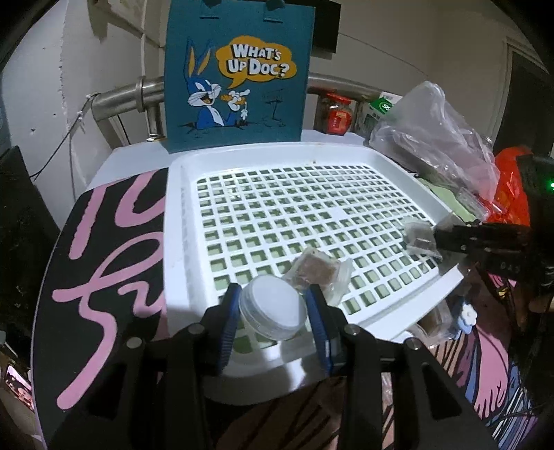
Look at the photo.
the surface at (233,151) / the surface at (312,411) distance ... 26 cm
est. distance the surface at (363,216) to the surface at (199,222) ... 16 cm
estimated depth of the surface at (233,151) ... 24 cm
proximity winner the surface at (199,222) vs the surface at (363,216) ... the surface at (199,222)
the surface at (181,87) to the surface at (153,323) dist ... 33 cm
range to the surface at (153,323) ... 12 cm
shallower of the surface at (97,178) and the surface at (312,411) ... the surface at (312,411)
